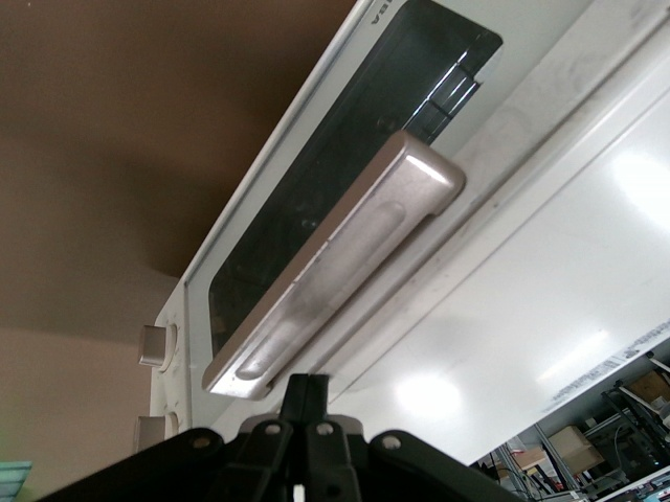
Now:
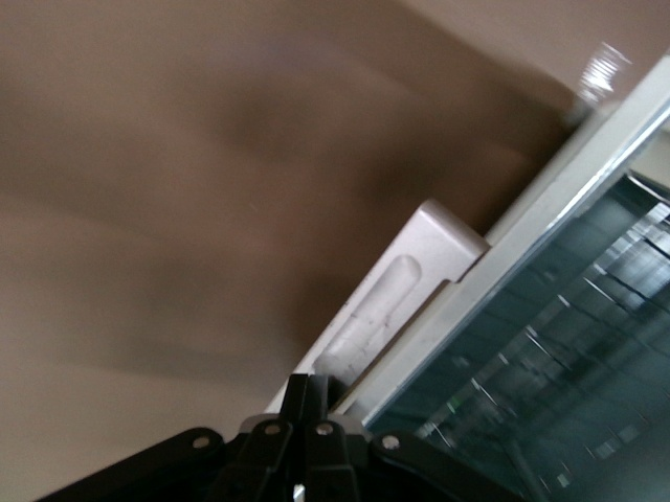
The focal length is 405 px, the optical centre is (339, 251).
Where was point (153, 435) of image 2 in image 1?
out of view
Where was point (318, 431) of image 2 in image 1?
on the gripper
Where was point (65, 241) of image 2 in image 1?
out of view
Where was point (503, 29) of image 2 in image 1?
out of view
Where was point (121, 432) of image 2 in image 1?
out of view
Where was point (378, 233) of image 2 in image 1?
[193, 58]
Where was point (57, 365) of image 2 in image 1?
out of view
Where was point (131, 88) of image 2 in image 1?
out of view
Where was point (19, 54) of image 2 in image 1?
out of view
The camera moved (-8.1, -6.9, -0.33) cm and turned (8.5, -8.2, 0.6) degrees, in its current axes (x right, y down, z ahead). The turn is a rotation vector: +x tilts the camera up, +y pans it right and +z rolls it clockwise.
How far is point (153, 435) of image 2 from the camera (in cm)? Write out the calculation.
Same point in image 1: out of view, so can't triangulate
Estimated depth: about 35.3 cm
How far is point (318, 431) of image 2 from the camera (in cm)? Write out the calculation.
Same point in image 1: it moves with the camera, so can't triangulate
Estimated depth: about 10.5 cm
